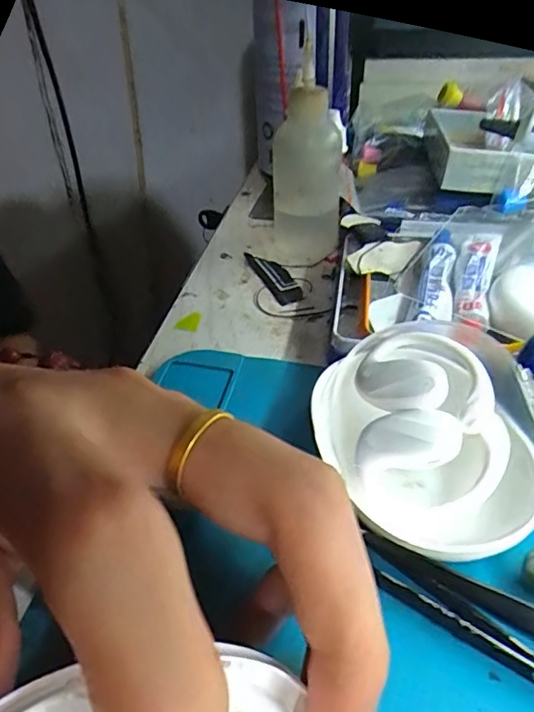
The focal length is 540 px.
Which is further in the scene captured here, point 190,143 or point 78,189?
point 78,189

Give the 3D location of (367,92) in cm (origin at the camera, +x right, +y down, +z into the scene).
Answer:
(7.8, -20.3, 41.5)

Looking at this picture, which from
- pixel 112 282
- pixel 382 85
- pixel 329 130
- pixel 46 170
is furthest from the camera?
pixel 112 282

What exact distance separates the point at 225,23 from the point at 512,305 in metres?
0.353

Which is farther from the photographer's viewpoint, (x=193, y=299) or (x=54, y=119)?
(x=54, y=119)

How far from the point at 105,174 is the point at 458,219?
20.55 inches

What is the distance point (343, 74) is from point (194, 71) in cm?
21.7

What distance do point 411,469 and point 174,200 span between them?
557 mm

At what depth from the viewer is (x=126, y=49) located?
56.8 cm

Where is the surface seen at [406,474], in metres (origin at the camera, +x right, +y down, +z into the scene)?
(0.045, 0.038, 0.175)

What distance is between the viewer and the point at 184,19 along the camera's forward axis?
49.0 centimetres

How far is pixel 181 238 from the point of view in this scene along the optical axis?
0.689 m

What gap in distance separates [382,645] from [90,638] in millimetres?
56

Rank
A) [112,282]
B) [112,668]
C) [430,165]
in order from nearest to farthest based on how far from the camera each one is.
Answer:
[112,668]
[430,165]
[112,282]

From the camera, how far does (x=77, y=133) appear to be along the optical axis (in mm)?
655

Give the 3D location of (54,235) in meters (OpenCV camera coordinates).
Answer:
(-0.291, -0.165, 0.739)

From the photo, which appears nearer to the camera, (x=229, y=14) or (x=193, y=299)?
(x=193, y=299)

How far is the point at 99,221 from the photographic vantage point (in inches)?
28.40

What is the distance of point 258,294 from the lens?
273mm

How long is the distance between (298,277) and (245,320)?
46 mm

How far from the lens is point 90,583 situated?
71 mm

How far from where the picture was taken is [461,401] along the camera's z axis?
6.94 inches

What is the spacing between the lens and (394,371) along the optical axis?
0.187m
